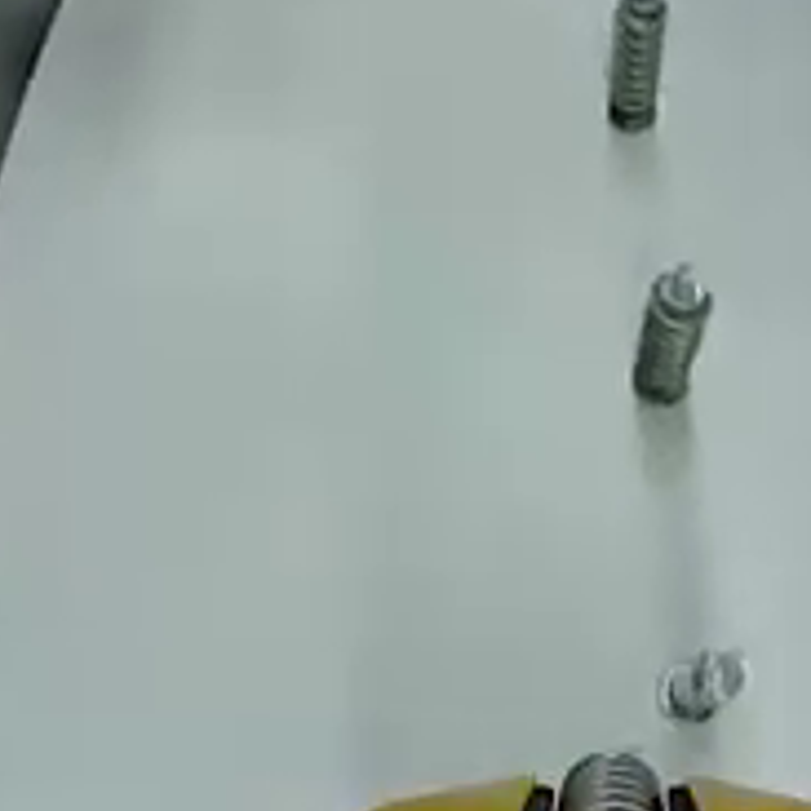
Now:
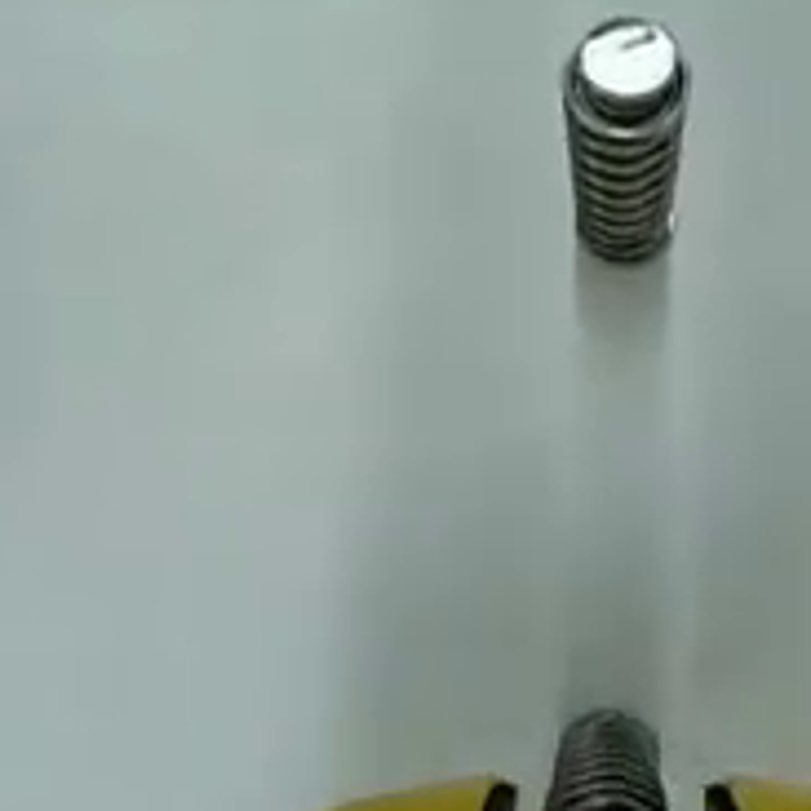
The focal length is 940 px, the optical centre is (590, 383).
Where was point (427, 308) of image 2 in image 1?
[547, 439]
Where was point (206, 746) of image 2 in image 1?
[421, 728]
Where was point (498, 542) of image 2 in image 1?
[606, 575]
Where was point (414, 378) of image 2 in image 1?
[543, 482]
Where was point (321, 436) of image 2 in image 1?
[487, 521]
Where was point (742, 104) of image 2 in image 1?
[722, 304]
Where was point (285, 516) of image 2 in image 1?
[469, 572]
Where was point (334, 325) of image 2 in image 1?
[488, 453]
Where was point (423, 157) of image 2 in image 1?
[532, 348]
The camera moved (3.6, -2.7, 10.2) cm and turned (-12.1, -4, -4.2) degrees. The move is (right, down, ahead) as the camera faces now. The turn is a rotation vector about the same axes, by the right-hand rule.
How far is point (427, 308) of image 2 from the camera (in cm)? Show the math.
Match in image 1: (547, 439)
Lens distortion: small
Without the rotation = (547, 439) rotated by (12.1, 4, 4.2) degrees = (616, 239)
Shift in x = 616 - 427 = 189 px
Pixels from centre = 616 - 590 = 26 px
Depth = (focal length · move right - pixels from centre · move ahead) / shift = (940 · 3.6 - 26 · 10.2) / 189 = (3384 - 265.2) / 189 = 3118.8 / 189 = 16.5 cm
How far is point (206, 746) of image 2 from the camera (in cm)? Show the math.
Match in image 1: (421, 728)
Lens distortion: too large to triangulate
Depth by eye ≈ 14.6 cm
